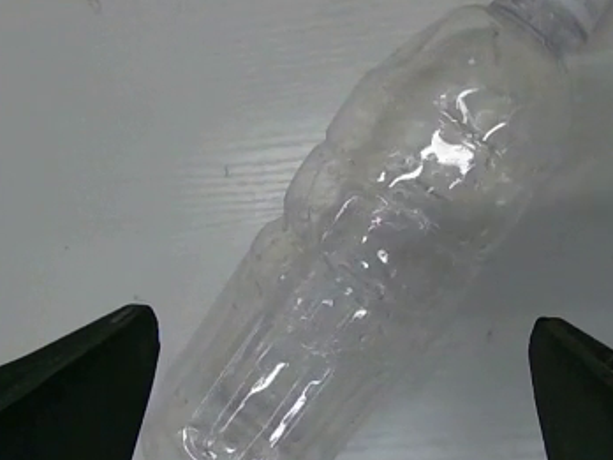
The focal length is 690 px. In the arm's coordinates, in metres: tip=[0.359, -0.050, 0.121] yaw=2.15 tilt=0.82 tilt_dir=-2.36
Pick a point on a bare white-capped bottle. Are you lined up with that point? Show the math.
Bare white-capped bottle: at (369, 261)
Spot straight below the gripper: (389, 290)
Error right in the picture ≈ -0.006 m
Error up in the picture ≈ 0.009 m
Picture right, in the arm's axes = (cos(yaw), sin(yaw)) = (cos(2.15), sin(2.15)) = (-0.547, 0.837)
Picture up, in the arm's axes = (-sin(yaw), cos(yaw)) = (-0.837, -0.547)
Move = error right × picture right + error up × picture up = -0.006 × (-0.547, 0.837) + 0.009 × (-0.837, -0.547) = (-0.004, -0.010) m
New position = tip + move = (0.359, -0.050) + (-0.004, -0.010) = (0.355, -0.060) m
Distance to move = √((-0.004)² + (-0.010)²) = 0.011 m
Lined up (within 0.02 m)? 0.011 < 0.02, so yes
